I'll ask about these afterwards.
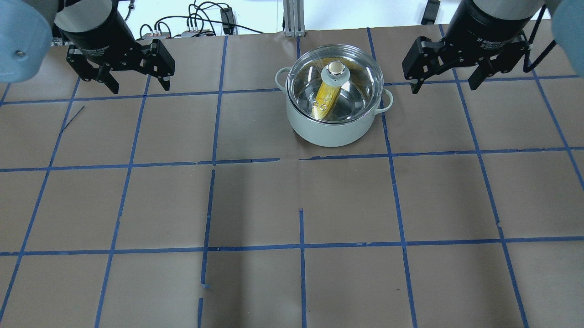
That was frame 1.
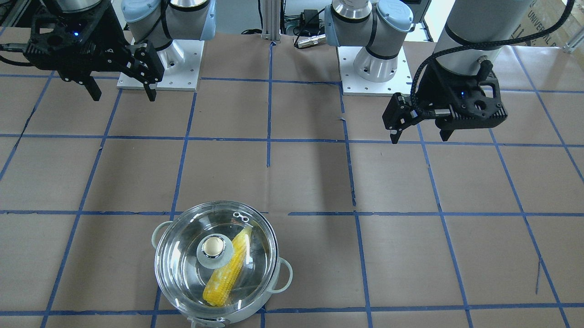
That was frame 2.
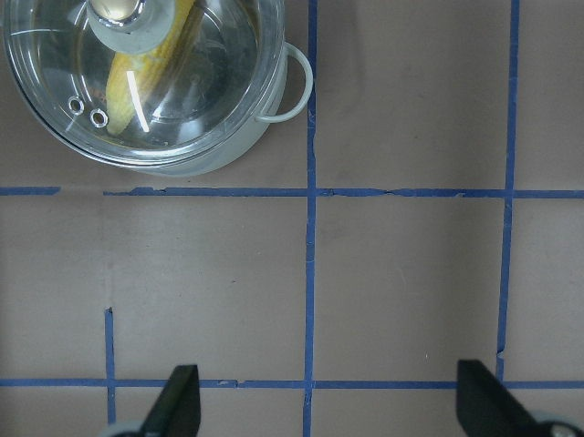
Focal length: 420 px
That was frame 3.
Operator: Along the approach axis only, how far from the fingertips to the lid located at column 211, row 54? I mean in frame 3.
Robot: 32.2 cm along the approach axis.
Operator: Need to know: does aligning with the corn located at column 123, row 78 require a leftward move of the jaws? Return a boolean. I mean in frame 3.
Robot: True
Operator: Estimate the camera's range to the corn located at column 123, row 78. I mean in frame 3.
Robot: Estimated at 41.1 cm.
